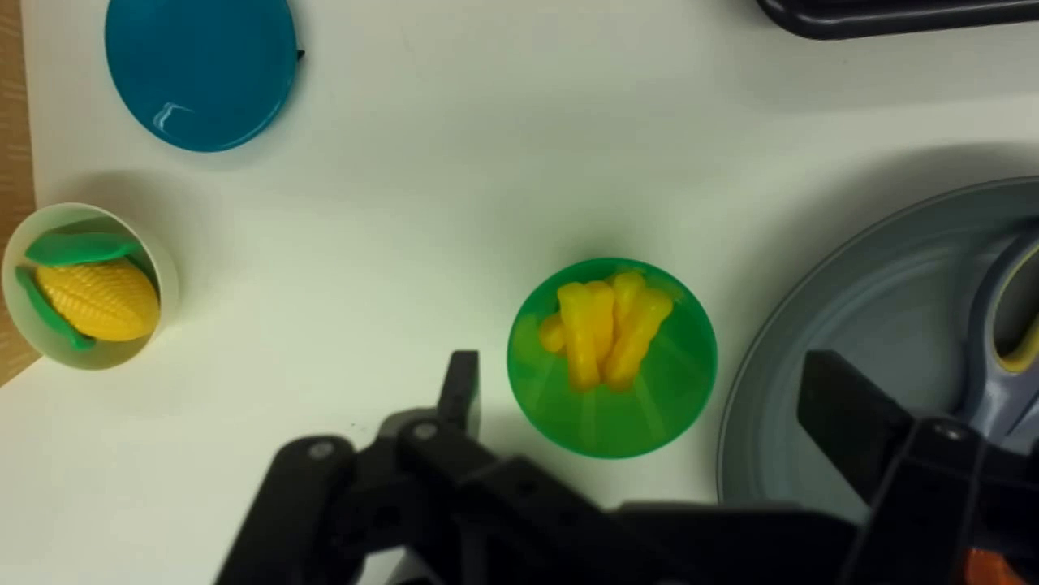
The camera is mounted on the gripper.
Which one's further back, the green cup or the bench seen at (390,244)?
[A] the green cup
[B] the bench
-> B
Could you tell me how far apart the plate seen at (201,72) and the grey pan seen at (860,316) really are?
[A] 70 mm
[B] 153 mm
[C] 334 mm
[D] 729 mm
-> C
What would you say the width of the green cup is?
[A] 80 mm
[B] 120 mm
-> A
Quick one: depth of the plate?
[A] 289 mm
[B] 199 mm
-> A
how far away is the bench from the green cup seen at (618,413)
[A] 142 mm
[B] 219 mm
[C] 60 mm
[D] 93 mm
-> A
